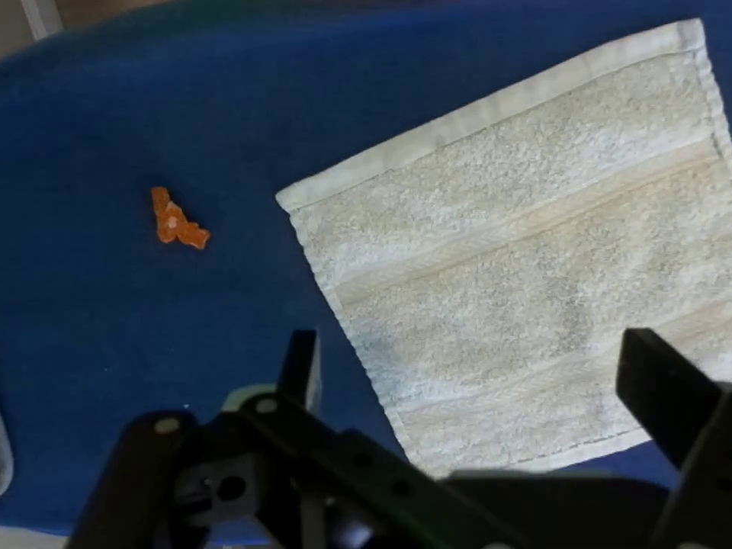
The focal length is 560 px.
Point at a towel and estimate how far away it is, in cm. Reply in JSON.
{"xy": [547, 274], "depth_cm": 32.2}
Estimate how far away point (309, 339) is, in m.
0.150
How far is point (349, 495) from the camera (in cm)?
8.4
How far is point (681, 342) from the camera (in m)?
0.329
